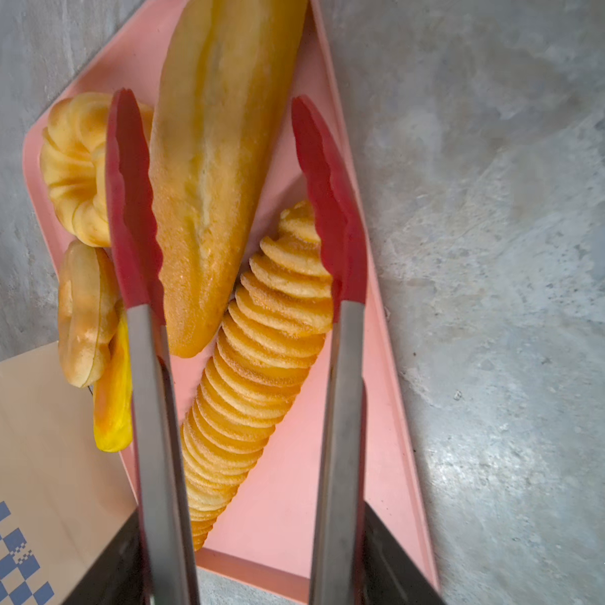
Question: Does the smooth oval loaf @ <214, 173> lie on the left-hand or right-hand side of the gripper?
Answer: Left

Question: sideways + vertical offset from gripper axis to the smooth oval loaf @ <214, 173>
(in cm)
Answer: Left 2.0 cm, up 7.5 cm

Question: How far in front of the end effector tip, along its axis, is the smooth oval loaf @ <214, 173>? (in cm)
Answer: 10.2 cm

